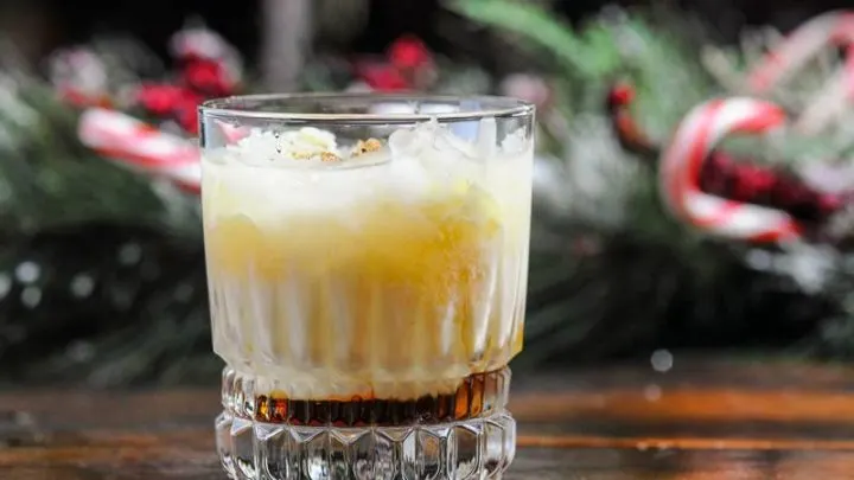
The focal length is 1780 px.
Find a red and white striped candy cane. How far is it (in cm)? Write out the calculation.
Position in the image: (692, 165)
Edge pixels: (703, 103), (737, 237)
Size in the image = sqrt((737 - 703)**2 + (237 - 103)**2) = 138 px
Actual size ~ 4.6 cm
Depth = focal length * actual size / size in the image = 1780 * 4.6 / 138 = 59.3 cm
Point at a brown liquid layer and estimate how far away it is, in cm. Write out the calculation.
Position in the image: (373, 410)
Edge pixels: (225, 405), (505, 401)
Size in the image = sqrt((505 - 225)**2 + (405 - 401)**2) = 280 px
Actual size ~ 7.1 cm
Depth = focal length * actual size / size in the image = 1780 * 7.1 / 280 = 45.1 cm
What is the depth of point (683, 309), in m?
0.657
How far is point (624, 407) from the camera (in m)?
0.563
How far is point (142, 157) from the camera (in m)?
0.593
